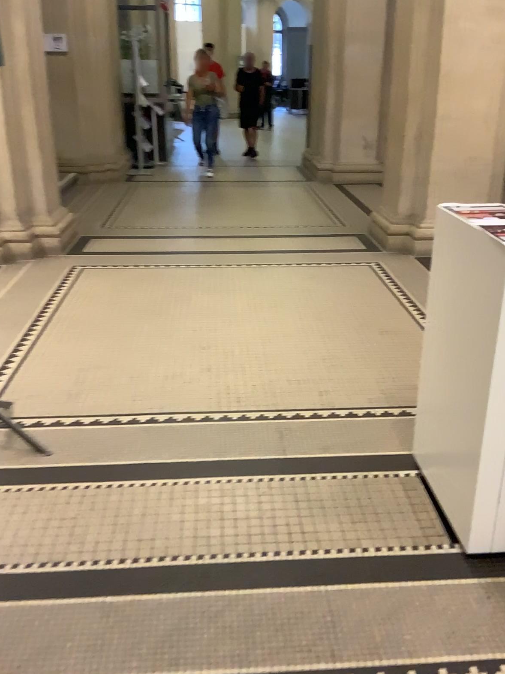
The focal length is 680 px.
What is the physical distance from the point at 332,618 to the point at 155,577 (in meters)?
0.54

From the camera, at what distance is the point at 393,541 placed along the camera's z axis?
86.0 inches

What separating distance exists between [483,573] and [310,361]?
66.3 inches

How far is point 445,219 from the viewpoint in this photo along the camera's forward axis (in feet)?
6.84

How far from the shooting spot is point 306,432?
2869 mm

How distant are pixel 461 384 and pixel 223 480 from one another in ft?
3.20

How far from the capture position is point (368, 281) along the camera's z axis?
4.88 metres

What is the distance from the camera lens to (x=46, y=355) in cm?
361

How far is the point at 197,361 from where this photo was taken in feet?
11.7

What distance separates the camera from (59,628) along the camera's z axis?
1847 millimetres

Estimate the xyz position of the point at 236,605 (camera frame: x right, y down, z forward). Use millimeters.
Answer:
(-46, 763, 1928)

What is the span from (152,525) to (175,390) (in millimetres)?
1043

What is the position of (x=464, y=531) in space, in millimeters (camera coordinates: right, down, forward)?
(648, 596, 2062)

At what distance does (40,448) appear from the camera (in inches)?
108

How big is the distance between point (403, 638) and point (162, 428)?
4.64 ft

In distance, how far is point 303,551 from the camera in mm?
2150

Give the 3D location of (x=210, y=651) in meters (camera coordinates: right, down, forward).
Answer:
(-0.11, 0.82, 1.77)

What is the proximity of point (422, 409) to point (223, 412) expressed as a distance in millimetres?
981
